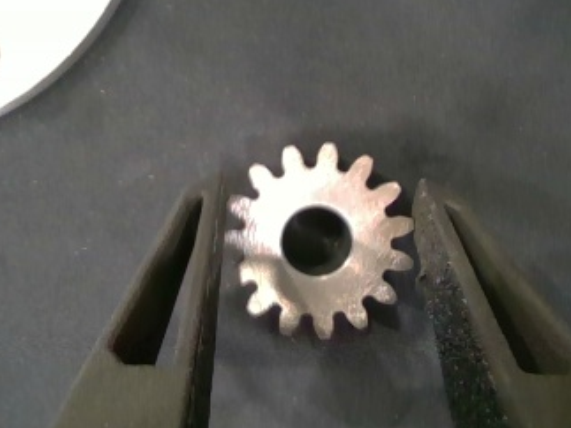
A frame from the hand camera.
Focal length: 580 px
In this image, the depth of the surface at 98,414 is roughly 2.7 in.
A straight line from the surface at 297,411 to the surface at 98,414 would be 3.5 in long.
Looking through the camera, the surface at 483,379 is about 3.3 in away.
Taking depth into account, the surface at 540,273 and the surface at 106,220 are 4.5 in apart.
